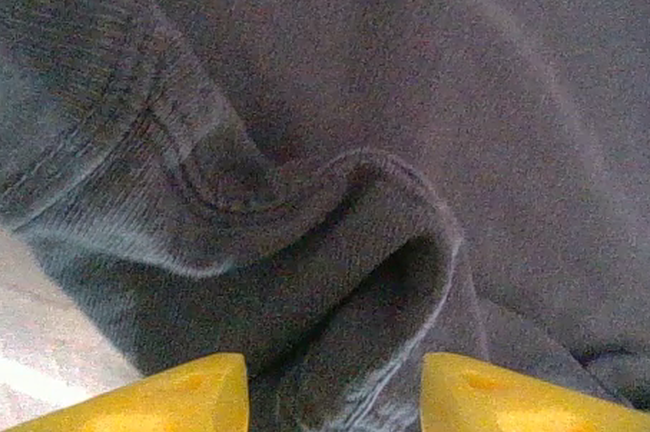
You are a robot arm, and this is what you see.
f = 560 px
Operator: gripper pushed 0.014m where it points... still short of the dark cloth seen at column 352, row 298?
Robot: Yep
